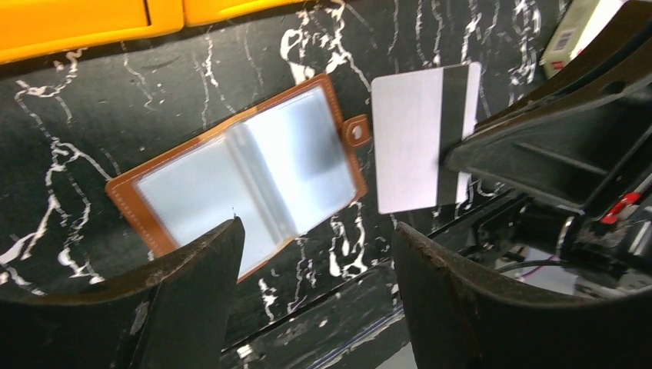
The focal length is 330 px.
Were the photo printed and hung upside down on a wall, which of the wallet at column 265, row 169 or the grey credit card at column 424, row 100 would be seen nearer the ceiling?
The wallet

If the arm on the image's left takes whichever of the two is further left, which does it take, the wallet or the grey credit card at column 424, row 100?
The wallet

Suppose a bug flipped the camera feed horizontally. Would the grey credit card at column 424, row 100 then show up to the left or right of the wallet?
Left

